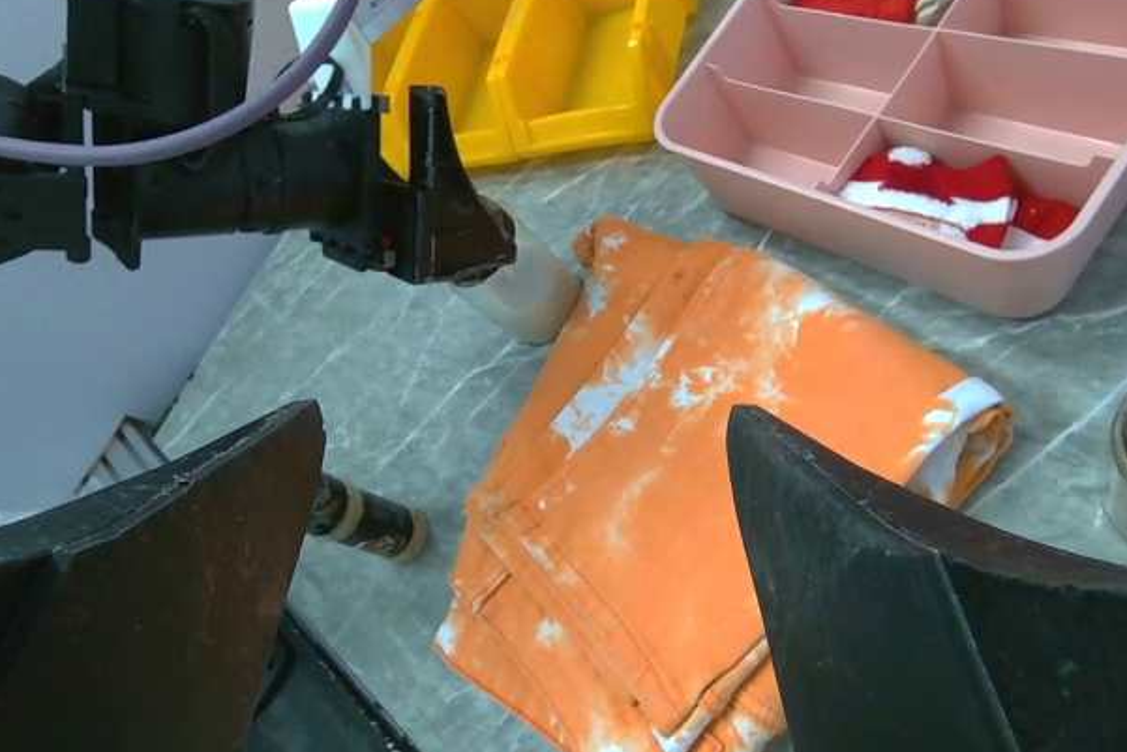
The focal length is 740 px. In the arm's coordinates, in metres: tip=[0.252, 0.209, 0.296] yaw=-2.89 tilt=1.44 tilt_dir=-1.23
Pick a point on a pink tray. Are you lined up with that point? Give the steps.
Pink tray: pixel (951, 83)
Going straight down, the gripper lands at: (847, 625)
Error right in the image ≈ 0.119 m
Error up in the image ≈ 0.275 m
Image right, in the arm's axes = (cos(yaw), sin(yaw)) = (cos(-2.89), sin(-2.89)) = (-0.969, -0.249)
Image up, in the arm's axes = (-sin(yaw), cos(yaw)) = (0.249, -0.969)
Move = error right × image right + error up × image up = 0.119 × (-0.969, -0.249) + 0.275 × (0.249, -0.969) = (-0.047, -0.296) m
New position = tip + move = (0.252, 0.209) + (-0.047, -0.296) = (0.205, -0.087) m
Distance to move = √((-0.047)² + (-0.296)²) = 0.300 m
Lined up (within 0.02 m)? 0.300 ≥ 0.02, so no
